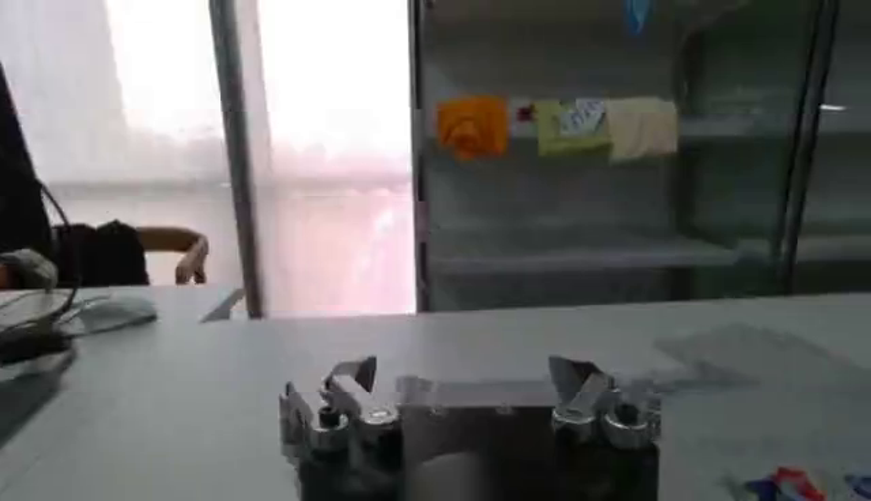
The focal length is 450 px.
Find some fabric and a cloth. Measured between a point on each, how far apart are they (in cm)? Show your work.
Fabric: at (472, 117), depth ≈ 112.3 cm
Cloth: at (643, 117), depth ≈ 116.5 cm
Difference across the image ≈ 44.8 cm
Depth difference = 116.5 − 112.3 = 4.2 cm
Straight-line distance = √(difference across the image² + depth difference²) = √(44.8² + 4.2²) = 45.0 cm
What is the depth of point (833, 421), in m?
0.422
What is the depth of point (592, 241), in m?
1.397
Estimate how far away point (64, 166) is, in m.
1.719
